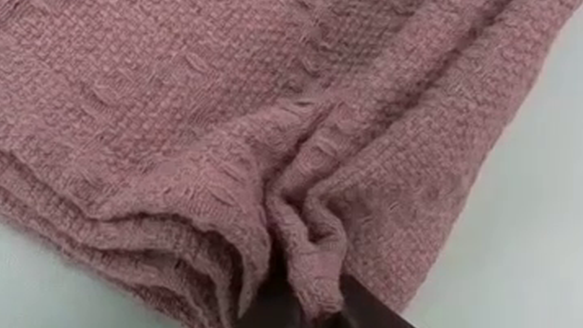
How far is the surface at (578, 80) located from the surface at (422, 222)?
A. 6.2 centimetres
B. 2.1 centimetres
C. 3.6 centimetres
A.
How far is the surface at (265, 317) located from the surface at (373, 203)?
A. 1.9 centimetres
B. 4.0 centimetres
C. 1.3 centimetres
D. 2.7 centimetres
B.
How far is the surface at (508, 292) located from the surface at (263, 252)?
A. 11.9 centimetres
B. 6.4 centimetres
B.
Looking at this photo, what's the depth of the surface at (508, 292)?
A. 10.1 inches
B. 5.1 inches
B.
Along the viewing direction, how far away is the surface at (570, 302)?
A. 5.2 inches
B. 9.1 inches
A.
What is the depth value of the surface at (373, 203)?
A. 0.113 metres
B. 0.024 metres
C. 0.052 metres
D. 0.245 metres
A.
